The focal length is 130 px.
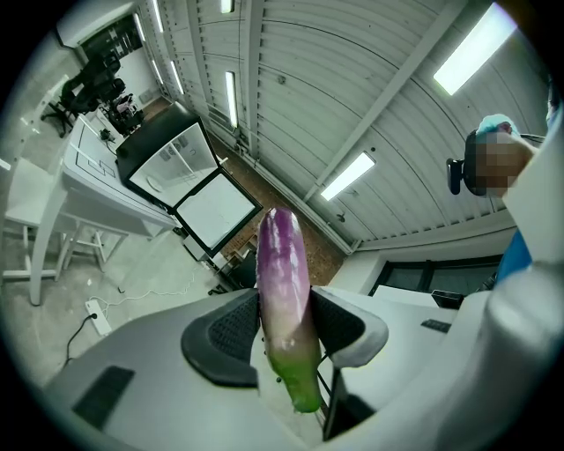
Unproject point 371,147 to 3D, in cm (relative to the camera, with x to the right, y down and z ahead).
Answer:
(118.1, -104.2, 143.8)

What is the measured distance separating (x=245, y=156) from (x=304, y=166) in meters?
1.753

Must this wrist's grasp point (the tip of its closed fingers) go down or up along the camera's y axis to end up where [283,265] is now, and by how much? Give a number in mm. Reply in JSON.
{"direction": "up", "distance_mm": 24}

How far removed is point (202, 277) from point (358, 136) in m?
3.106

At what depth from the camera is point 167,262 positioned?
1.539 metres

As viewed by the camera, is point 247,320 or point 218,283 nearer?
point 247,320

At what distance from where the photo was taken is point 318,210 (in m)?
3.463

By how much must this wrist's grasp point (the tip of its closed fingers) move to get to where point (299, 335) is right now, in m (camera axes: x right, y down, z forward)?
(0.003, 0.022, -0.034)

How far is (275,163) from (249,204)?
2.953 meters

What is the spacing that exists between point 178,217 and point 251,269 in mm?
1600

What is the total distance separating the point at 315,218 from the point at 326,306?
3276 millimetres

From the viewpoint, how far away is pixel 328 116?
59.60 inches

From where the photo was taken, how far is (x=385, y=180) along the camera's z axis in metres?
1.623

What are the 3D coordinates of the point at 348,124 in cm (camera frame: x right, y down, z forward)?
(87.0, -134.1, 141.5)

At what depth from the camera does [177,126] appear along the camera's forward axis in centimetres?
44.0

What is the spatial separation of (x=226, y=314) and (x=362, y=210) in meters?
2.915

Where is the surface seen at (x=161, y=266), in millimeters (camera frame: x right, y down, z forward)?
(-1579, 538, 1339)

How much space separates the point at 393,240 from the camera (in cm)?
221.1

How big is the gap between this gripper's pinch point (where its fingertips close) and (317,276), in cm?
356.4

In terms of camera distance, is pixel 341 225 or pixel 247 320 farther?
pixel 341 225

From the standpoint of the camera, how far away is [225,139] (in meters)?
3.543

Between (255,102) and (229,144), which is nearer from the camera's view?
(255,102)

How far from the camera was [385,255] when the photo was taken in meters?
2.382

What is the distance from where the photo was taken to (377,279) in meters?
2.315

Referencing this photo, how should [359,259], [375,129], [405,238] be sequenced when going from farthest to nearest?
[359,259], [405,238], [375,129]

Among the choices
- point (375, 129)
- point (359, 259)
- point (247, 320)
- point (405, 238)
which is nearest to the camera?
point (247, 320)

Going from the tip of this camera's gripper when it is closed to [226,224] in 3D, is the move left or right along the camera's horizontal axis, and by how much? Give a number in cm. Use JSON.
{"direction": "left", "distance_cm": 35.4}
